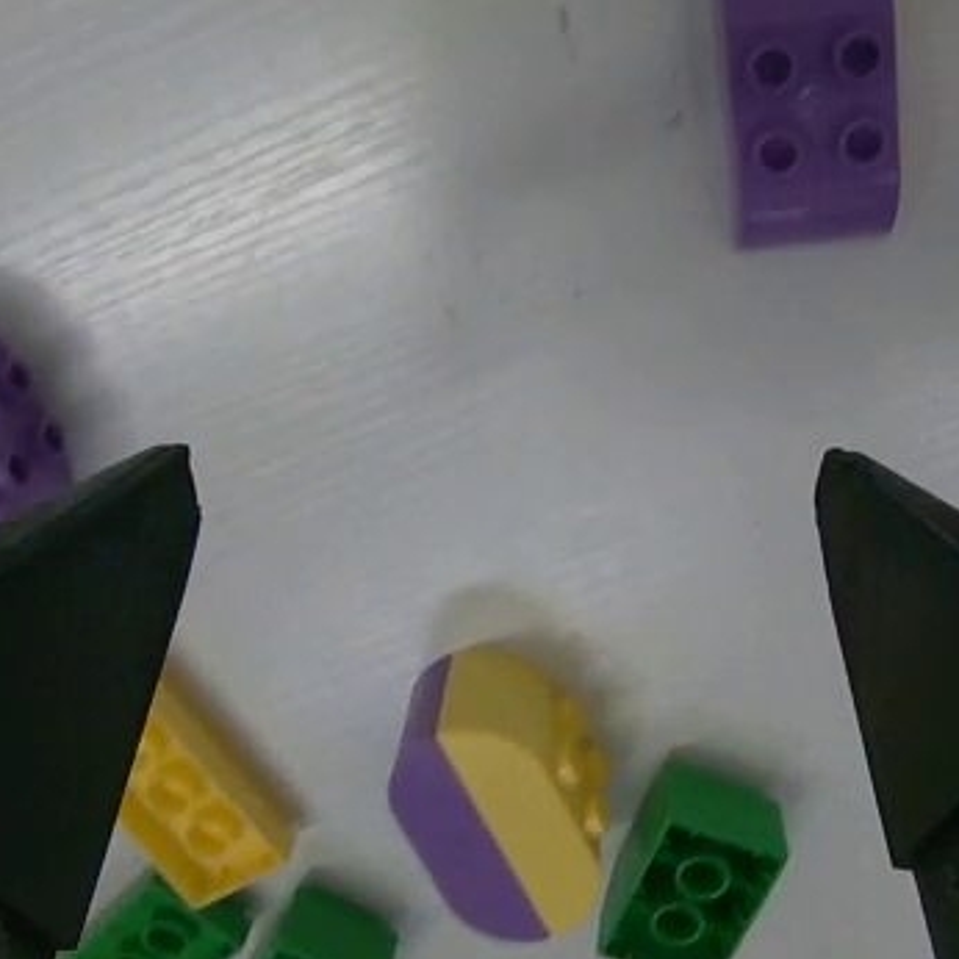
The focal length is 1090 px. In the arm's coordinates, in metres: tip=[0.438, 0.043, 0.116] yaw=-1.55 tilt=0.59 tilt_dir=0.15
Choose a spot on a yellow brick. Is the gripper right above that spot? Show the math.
Yellow brick: at (209, 827)
Spot straight below the gripper: (558, 303)
Offset right in the picture ≈ -0.089 m
Offset up in the picture ≈ -0.139 m
Picture right, in the arm's axes = (cos(yaw), sin(yaw)) = (cos(-1.55), sin(-1.55)) = (0.021, -1.000)
Picture up, in the arm's axes = (-sin(yaw), cos(yaw)) = (1.000, 0.021)
Move = offset right * picture right + offset up * picture up = -0.089 * (0.021, -1.000) + (-0.139) * (1.000, 0.021) = (-0.141, 0.086) m
Target = tip + move = (0.438, 0.043) + (-0.141, 0.086) = (0.297, 0.129) m
Length of the move = sqrt((-0.141)^2 + 0.086^2) = 0.165 m
Lined up (within 0.02 m)? 0.165 >= 0.02, so no
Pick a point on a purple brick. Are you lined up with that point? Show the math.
Purple brick: at (807, 9)
Spot straight below the gripper: (558, 303)
Offset right in the picture ≈ 0.047 m
Offset up in the picture ≈ 0.062 m
Picture right, in the arm's axes = (cos(yaw), sin(yaw)) = (cos(-1.55), sin(-1.55)) = (0.021, -1.000)
Picture up, in the arm's axes = (-sin(yaw), cos(yaw)) = (1.000, 0.021)
Move = offset right * picture right + offset up * picture up = 0.047 * (0.021, -1.000) + 0.062 * (1.000, 0.021) = (0.063, -0.046) m
Target = tip + move = (0.438, 0.043) + (0.063, -0.046) = (0.501, -0.003) m
Length of the move = sqrt(0.063^2 + (-0.046)^2) = 0.078 m
Lined up (within 0.02 m)? 0.078 >= 0.02, so no
